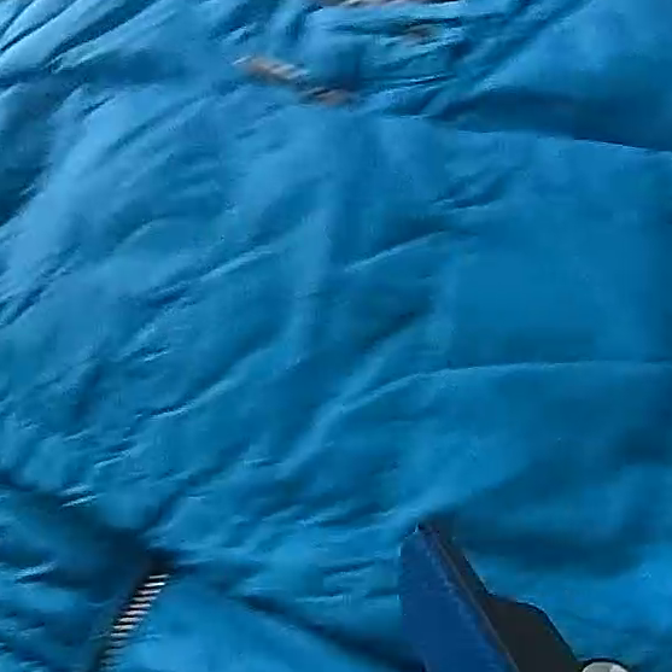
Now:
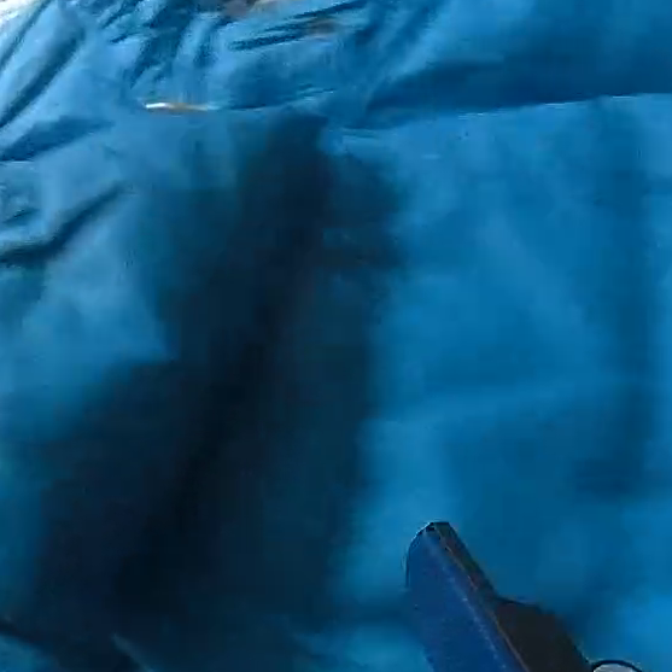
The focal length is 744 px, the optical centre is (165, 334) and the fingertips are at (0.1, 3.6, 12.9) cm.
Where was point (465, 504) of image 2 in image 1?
[515, 445]
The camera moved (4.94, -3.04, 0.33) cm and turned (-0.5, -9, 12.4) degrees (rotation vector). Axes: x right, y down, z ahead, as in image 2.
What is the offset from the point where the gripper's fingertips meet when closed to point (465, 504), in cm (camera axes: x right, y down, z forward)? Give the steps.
Same point in image 1: (515, 445)
Lens distortion: too large to triangulate
Depth by eye ≈ 13.7 cm
Right of the camera ≈ 6.0 cm
Down from the camera ≈ 3.4 cm
From the fingertips = (right, down, depth) − fingertips = (6.0, 3.4, 13.7) − (0.1, 3.6, 12.9) = (5.9, -0.2, 0.8) cm
Is that point where the fingertips would close? no
